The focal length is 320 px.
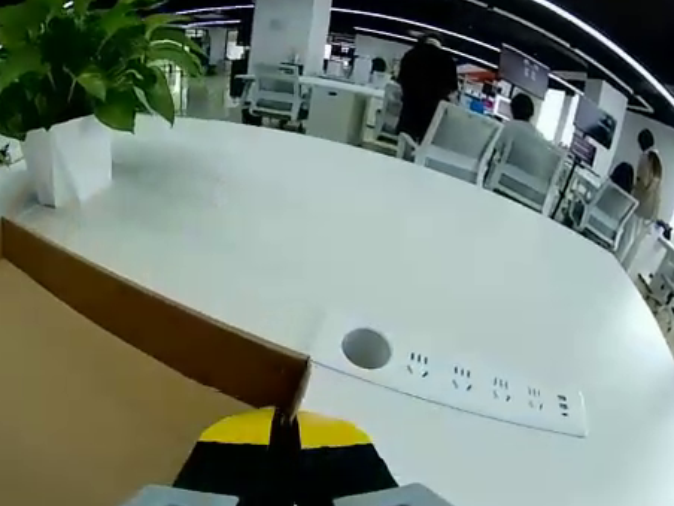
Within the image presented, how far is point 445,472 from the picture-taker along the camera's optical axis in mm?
163

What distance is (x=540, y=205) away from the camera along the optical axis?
198.9 centimetres

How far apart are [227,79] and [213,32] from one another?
4.025 feet

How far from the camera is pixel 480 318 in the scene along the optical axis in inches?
11.87

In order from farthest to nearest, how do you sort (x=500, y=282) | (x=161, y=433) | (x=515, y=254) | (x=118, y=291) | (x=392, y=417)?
1. (x=515, y=254)
2. (x=500, y=282)
3. (x=392, y=417)
4. (x=118, y=291)
5. (x=161, y=433)

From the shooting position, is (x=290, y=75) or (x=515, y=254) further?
(x=290, y=75)

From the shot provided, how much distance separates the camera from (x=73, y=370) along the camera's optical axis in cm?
13.1

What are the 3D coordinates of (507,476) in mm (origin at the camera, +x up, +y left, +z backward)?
(-157, -135, -161)

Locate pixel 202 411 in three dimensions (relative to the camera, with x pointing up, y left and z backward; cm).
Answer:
(-8.4, 6.9, -14.0)

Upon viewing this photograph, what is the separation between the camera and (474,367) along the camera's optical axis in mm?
245

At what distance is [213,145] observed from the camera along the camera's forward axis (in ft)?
1.949

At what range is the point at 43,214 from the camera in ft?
0.980

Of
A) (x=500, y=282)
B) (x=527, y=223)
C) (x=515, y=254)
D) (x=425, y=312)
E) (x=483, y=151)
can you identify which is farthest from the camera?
(x=483, y=151)

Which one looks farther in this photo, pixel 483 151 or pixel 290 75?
pixel 290 75

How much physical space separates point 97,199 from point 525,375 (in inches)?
22.38

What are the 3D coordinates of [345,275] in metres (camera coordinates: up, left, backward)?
(-0.022, -0.008, -0.315)

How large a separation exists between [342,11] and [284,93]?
12.271 ft

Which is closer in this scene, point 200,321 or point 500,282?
point 200,321

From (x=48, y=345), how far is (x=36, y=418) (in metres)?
0.056

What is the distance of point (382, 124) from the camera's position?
2.601m

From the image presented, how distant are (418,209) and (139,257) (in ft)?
1.319

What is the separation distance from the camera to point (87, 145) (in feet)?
1.013

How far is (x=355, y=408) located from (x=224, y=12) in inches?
249.43
